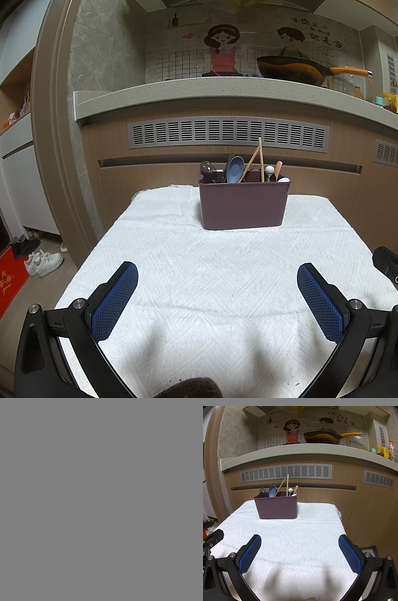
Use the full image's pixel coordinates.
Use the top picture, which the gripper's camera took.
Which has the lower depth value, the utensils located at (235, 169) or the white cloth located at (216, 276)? white cloth
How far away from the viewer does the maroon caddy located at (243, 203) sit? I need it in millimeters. 365
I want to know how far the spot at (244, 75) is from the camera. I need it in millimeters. 852
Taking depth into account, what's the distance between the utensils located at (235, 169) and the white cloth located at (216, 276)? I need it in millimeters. 225
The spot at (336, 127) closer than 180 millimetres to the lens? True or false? False.
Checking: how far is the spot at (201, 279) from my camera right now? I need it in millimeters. 276
